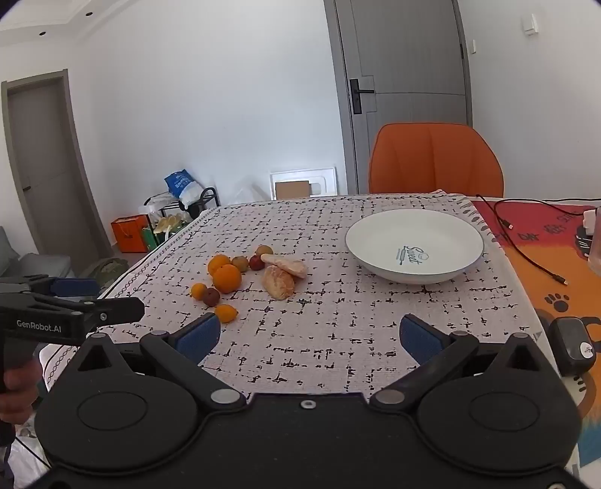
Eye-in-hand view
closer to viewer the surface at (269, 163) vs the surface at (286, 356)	The surface at (286, 356)
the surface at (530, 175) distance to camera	3.0 ft
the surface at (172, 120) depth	6.2 ft
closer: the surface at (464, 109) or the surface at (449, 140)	The surface at (449, 140)
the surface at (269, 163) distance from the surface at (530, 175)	5.4 ft
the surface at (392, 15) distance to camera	4.1 ft
